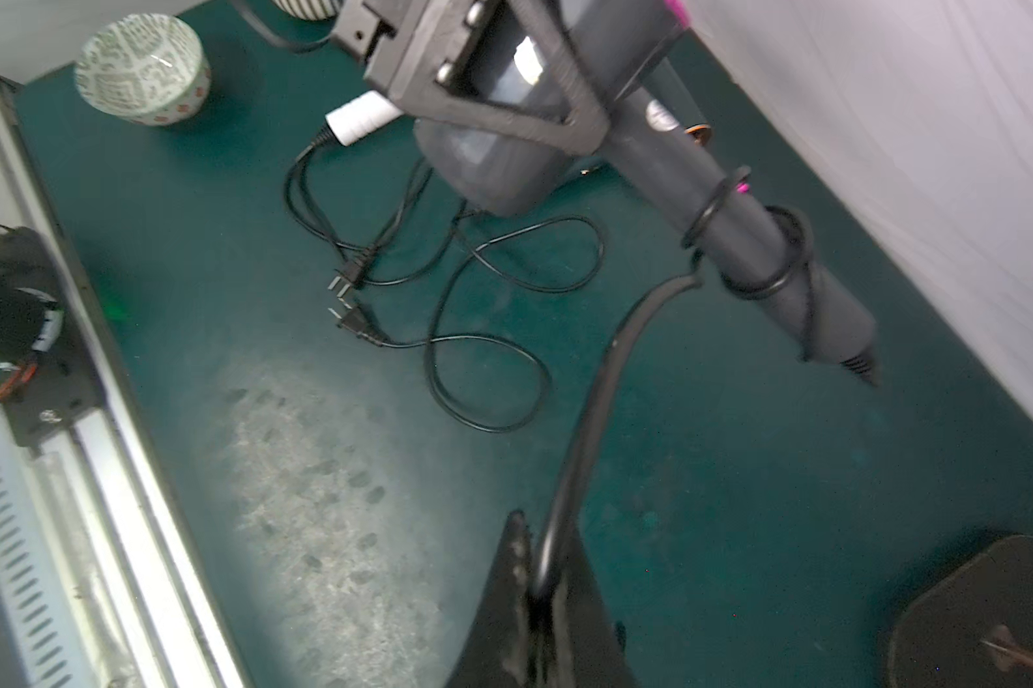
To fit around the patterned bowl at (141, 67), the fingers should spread 0.13 meters.
